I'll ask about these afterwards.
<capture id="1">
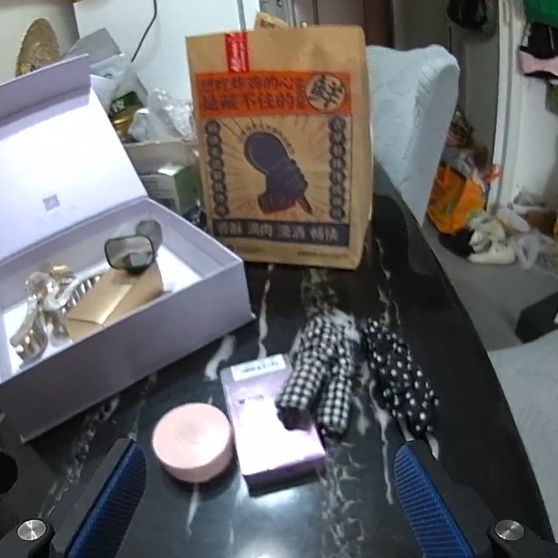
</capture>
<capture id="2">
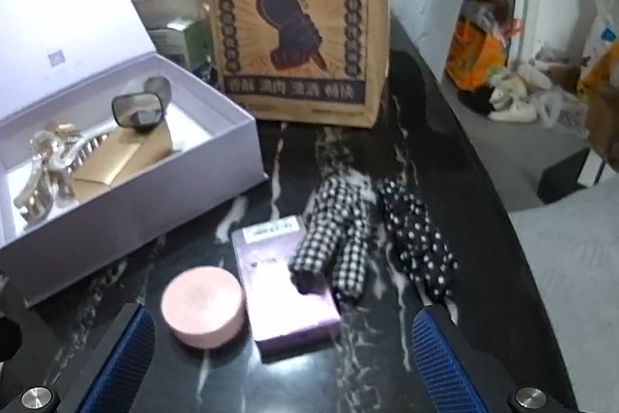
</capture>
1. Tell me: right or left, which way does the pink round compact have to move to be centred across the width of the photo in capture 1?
right
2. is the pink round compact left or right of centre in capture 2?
left
